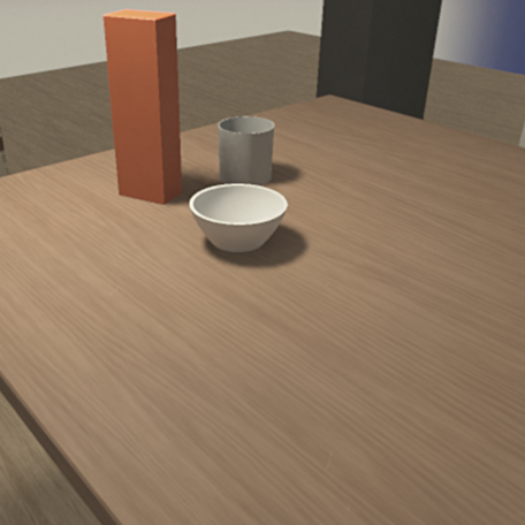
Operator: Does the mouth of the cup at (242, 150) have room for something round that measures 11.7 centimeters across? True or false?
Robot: False
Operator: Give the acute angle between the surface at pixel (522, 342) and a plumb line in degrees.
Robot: 90
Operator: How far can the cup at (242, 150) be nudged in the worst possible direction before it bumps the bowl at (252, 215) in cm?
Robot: 10.3
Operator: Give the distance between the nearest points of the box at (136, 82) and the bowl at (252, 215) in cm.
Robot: 8.1
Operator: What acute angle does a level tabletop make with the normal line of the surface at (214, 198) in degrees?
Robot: 21
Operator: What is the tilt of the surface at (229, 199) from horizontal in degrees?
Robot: 66
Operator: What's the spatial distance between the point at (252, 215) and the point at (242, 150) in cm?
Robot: 13.1
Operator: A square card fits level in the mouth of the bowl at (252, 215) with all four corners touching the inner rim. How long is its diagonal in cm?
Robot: 10.5
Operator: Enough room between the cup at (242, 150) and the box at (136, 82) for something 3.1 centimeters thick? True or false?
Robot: True
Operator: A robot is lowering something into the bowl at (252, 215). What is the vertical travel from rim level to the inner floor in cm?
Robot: 4.5
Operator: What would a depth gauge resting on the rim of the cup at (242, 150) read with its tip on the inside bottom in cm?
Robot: 7.3
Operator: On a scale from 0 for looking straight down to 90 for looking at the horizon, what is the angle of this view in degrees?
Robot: 61
